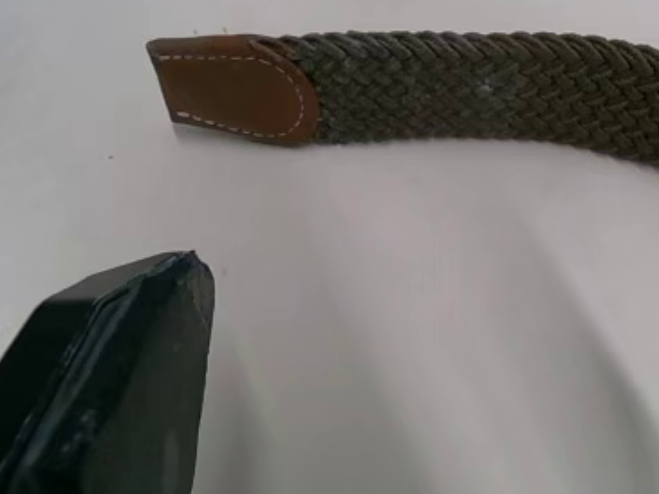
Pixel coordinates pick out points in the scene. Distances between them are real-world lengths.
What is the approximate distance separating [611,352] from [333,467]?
0.057 m

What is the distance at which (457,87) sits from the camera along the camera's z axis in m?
0.154

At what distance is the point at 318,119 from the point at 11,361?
10.5cm

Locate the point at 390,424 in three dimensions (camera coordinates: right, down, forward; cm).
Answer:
(1.1, 3.2, 13.2)

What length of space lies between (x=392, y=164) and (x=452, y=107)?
19 mm

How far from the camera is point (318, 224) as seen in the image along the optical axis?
158 millimetres

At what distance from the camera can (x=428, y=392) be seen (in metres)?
0.134

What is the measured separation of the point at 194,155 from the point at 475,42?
71 millimetres

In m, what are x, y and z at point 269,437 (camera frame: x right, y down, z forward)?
(-0.011, 0.034, 0.133)

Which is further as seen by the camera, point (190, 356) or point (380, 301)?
point (380, 301)

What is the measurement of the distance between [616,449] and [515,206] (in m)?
0.057

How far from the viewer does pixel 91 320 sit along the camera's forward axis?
7.2 cm

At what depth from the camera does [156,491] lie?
75mm

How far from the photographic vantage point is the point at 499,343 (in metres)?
0.138

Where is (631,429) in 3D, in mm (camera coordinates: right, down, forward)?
(54, 33, 125)

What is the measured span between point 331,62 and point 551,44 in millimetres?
48

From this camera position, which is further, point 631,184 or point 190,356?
point 631,184

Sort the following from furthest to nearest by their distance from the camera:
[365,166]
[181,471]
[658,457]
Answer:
[365,166], [658,457], [181,471]

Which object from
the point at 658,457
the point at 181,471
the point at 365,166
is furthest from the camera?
the point at 365,166

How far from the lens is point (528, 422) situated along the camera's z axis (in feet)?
0.422

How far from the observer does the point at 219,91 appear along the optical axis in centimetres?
16.0

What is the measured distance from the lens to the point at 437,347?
13.9cm

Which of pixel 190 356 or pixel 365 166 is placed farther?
pixel 365 166
